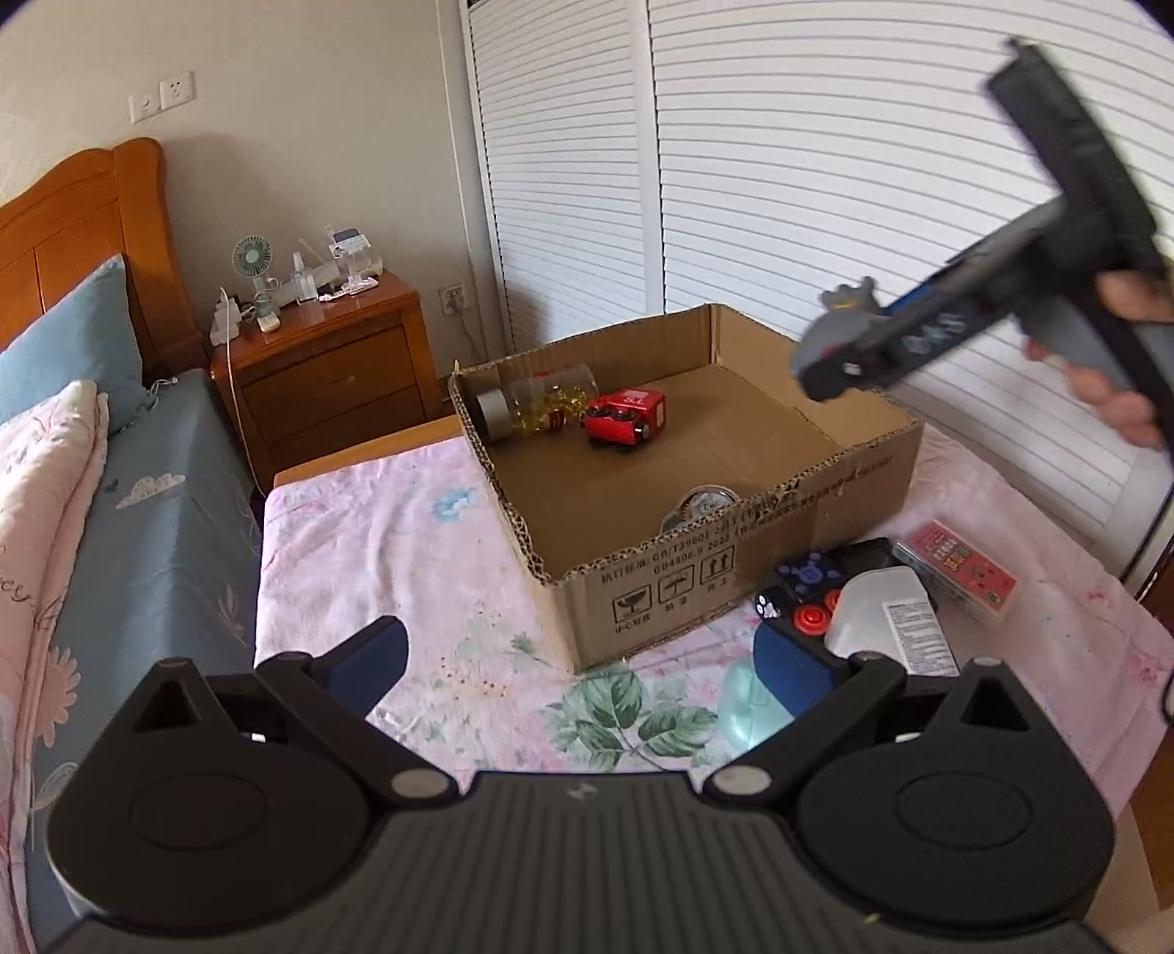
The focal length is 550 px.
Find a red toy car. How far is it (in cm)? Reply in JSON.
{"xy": [626, 417], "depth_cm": 39.5}
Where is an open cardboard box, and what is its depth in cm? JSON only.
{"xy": [734, 580], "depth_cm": 28.6}
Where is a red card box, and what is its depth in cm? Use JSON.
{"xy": [962, 562], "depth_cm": 28.4}
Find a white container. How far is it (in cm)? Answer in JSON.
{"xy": [892, 610], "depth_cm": 21.2}
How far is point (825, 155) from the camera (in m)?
0.502
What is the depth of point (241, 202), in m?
1.042
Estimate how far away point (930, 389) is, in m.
0.530
